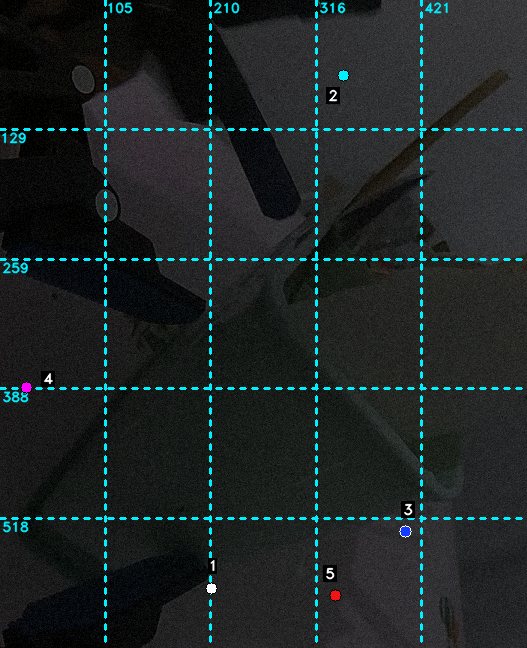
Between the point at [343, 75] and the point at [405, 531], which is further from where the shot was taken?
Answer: The point at [343, 75]
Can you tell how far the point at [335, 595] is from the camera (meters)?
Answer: Approximately 0.26 m
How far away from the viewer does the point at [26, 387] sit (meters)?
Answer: Approximately 0.20 m
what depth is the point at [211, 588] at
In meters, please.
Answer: Approximately 0.20 m
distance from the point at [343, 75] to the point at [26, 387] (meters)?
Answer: Approximately 1.37 m
